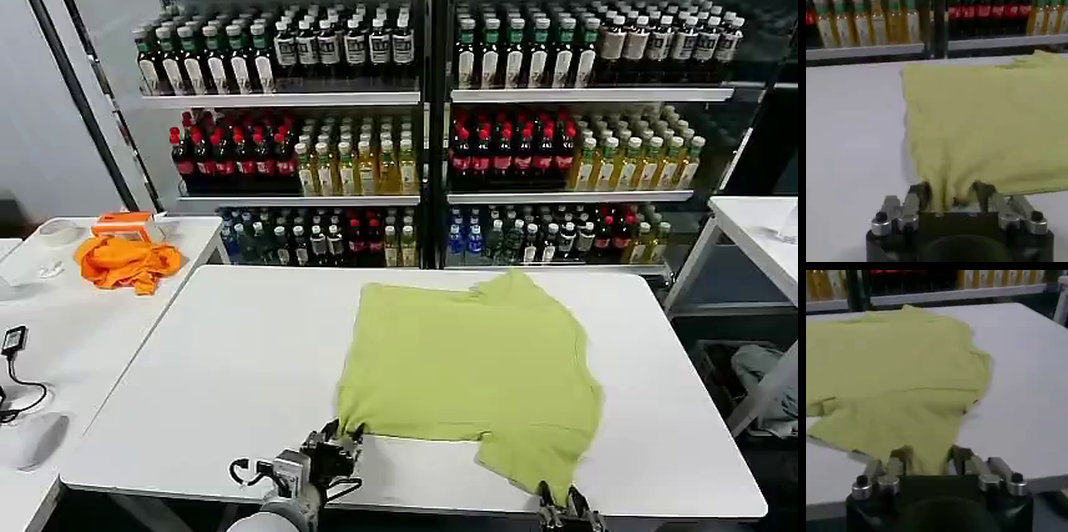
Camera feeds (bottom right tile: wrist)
camera depth of the fabric at pixel (859, 370) (meters) = 0.37
camera-to-point at (1066, 452) distance (meters) = 0.24
measured depth of the point at (1029, 301) (meters) = 1.38
more distant: the point at (890, 312) or the point at (1036, 387) = point at (890, 312)
closer to camera (the point at (847, 316) vs the point at (858, 340)) = point at (858, 340)
measured distance the fabric at pixel (859, 370) to the point at (847, 316) (meters) = 0.35
